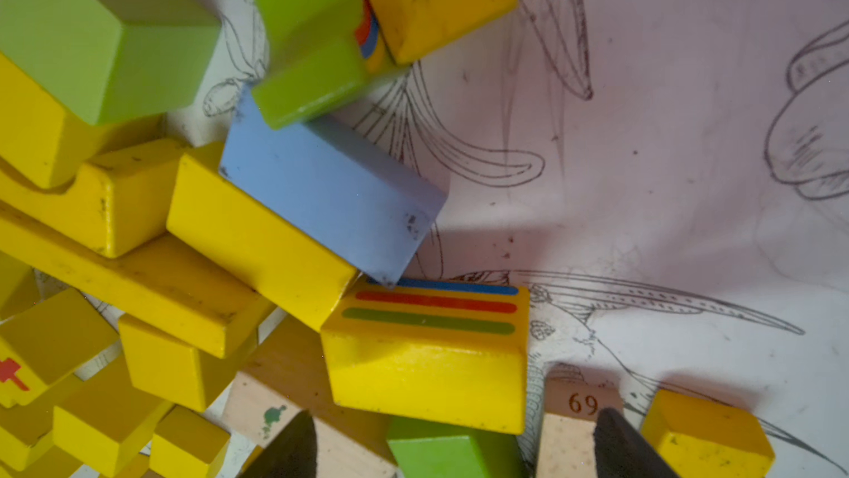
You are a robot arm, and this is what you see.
### Is the red cross less than 30 centimetres away from the gripper tips or not?
yes

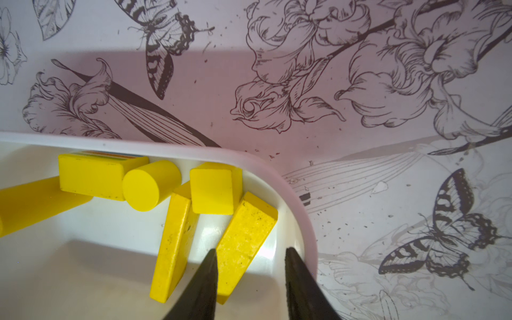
### Is the yellow block at pixel 255,217 less than 7 centimetres away from the gripper tips or not?
yes

